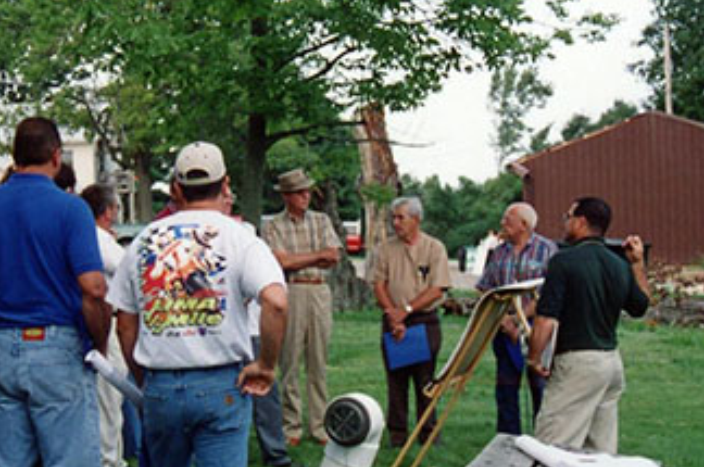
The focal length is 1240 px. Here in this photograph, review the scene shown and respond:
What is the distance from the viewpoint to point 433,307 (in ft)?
27.5

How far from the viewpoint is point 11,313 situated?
15.1 feet

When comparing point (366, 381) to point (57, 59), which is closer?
point (366, 381)

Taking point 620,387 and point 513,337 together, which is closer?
point 620,387

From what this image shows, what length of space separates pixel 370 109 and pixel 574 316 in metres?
15.0

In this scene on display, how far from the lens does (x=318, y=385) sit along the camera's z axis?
846 centimetres

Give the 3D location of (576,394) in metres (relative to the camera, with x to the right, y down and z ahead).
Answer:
(1.08, 0.78, 6.19)

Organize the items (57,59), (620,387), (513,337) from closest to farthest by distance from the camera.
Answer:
(620,387) < (513,337) < (57,59)

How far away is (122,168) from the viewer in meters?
37.8

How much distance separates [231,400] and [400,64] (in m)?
13.3

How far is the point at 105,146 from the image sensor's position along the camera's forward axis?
35693mm

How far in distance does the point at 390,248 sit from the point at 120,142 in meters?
28.6

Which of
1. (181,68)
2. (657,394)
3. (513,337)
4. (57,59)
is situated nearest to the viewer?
(513,337)

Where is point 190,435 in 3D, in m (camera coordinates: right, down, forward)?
(-0.59, 0.73, 4.50)

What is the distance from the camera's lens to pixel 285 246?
8216 millimetres

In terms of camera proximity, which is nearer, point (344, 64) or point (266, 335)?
point (266, 335)

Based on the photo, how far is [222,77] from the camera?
63.7 ft

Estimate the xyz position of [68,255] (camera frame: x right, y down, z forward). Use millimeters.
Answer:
(-1083, 84, 4659)

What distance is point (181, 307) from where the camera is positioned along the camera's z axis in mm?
4427

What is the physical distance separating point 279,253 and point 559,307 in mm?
2465

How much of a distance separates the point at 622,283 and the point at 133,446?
3328mm

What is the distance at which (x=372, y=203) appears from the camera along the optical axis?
25.2 meters

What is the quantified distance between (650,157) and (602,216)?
102 ft
